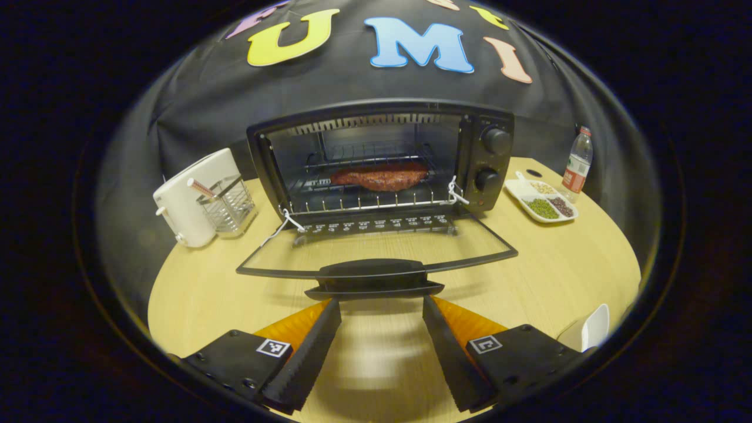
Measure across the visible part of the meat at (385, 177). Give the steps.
Real size ≈ 18.1 cm
Endpoints: (331, 181), (426, 175)
Apparent size = √((426 - 331)² + (181 - 175)²) = 95 px
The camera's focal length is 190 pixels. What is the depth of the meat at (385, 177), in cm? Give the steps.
Depth = focal length × real size / apparent size = 190 × 18.1 / 95 = 36.2 cm
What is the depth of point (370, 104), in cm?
17.4
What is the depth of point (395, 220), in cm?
29.6
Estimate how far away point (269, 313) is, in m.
0.178
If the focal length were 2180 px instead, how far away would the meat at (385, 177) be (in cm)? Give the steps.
Depth = focal length × real size / apparent size = 2180 × 18.1 / 95 = 415.3 cm
